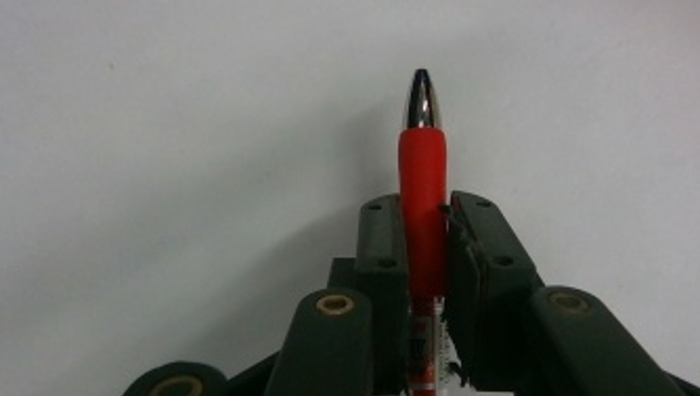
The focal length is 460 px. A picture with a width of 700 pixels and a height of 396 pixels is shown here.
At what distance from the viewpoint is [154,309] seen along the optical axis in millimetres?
126

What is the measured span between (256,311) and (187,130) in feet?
0.191

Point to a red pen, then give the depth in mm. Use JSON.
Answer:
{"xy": [422, 172], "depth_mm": 94}

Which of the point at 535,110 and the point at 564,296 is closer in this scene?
the point at 564,296

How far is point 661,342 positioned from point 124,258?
149 mm

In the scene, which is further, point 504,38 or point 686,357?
point 504,38

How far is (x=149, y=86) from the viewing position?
146 millimetres

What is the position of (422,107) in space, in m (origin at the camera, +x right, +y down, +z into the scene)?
(0.016, -0.019, 0.098)

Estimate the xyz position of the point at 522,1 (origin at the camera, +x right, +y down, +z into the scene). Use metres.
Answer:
(0.057, -0.065, 0.148)

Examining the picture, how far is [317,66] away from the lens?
145 millimetres

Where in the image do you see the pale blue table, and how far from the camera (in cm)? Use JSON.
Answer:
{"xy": [145, 124], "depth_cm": 14.2}

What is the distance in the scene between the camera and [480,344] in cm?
7.4

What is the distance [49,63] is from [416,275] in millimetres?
135

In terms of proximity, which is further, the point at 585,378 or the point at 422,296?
the point at 422,296

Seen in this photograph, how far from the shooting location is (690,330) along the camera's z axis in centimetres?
11.5

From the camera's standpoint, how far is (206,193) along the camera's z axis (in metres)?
0.135

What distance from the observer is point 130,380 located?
0.395ft

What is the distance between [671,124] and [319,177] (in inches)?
4.27

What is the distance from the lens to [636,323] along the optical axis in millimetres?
117
